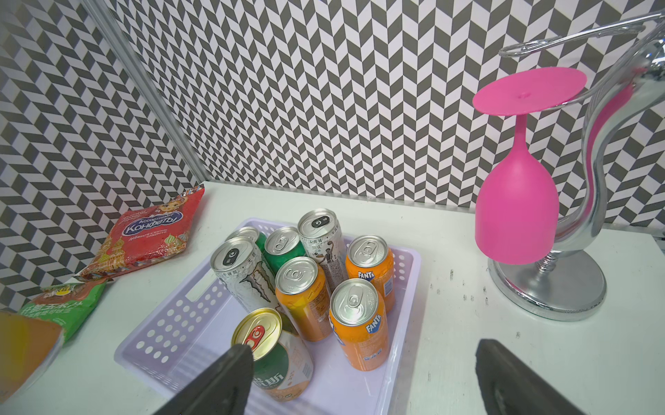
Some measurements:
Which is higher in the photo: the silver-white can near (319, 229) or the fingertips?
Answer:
the silver-white can near (319, 229)
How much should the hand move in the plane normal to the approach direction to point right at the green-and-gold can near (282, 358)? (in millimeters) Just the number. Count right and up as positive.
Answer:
[-74, -148]
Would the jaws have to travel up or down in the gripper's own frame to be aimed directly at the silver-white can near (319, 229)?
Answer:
down
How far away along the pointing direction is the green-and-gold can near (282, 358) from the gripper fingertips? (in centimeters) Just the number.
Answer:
9.5
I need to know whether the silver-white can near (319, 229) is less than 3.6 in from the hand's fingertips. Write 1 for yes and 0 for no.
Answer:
0
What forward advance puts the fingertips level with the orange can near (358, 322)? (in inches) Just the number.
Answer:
4.2
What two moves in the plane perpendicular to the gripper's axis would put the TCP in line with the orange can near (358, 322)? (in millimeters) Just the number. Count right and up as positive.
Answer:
[7, -111]
